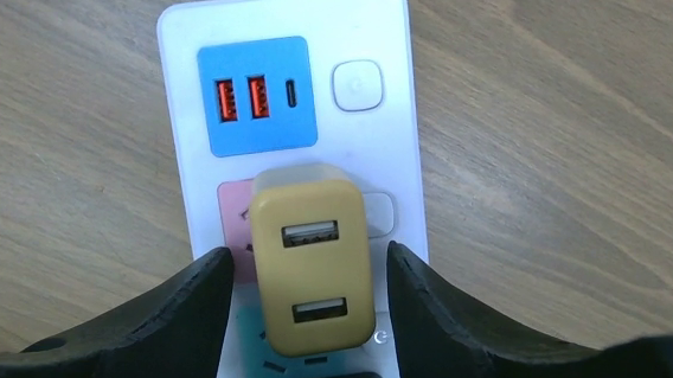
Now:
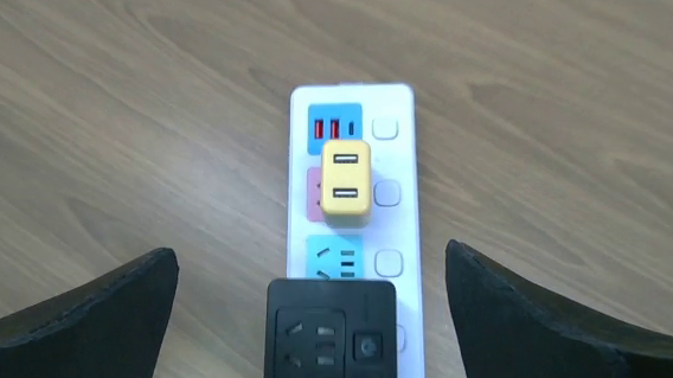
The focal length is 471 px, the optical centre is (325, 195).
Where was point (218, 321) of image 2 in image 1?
out of view
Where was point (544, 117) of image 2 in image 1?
[633, 47]
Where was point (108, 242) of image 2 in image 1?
out of view
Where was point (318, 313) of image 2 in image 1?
out of view
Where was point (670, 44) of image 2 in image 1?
out of view
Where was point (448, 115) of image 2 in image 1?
[471, 53]
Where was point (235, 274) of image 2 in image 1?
hidden
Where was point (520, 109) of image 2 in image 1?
[595, 33]
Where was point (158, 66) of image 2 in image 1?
out of view
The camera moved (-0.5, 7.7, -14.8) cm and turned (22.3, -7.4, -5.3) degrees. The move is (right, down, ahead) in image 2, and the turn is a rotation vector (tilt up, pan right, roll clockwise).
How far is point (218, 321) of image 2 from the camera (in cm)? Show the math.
Same point in image 1: out of view, so can't triangulate
Depth by eye ≈ 29.8 cm
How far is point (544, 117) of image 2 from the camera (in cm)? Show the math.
Same point in image 1: (633, 47)
Lens distortion: small
Corrected for the turn = (633, 47) rotated by (-22.3, 7.4, 5.3) degrees = (720, 264)
Shift in x = 720 − 544 = 176 px
Pixels from centre = 720 − 325 = 395 px
Depth = (focal length × move right − pixels from centre × move ahead) ÷ shift = (471 × (-0.5) − 395 × (-14.8)) ÷ 176 = (-235.5 − (-5846)) ÷ 176 = 5610.5 ÷ 176 = 31.9 cm
